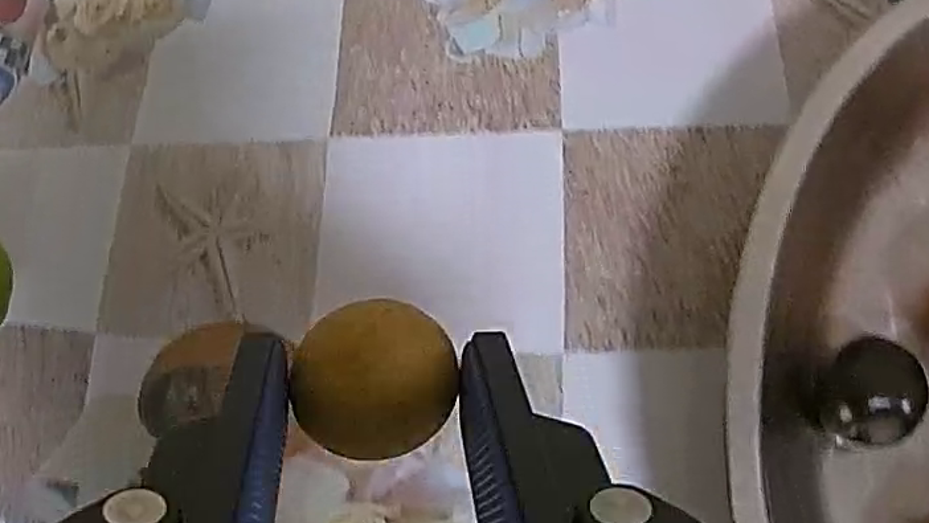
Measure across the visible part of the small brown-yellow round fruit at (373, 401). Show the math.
Actual size ≈ 2.5 cm
Endpoints: (373, 299), (373, 460)
Apparent size = 460 - 299 = 161 px
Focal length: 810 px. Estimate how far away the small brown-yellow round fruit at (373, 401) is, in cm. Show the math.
Distance from the camera = focal length · actual size / apparent size = 810 · 2.5 / 161 = 12.6 cm
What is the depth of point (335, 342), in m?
0.120
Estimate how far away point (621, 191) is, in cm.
20.8
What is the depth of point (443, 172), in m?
0.223
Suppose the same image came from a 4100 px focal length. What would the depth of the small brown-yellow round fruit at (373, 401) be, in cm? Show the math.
Distance from the camera = focal length · actual size / apparent size = 4100 · 2.5 / 161 = 63.7 cm
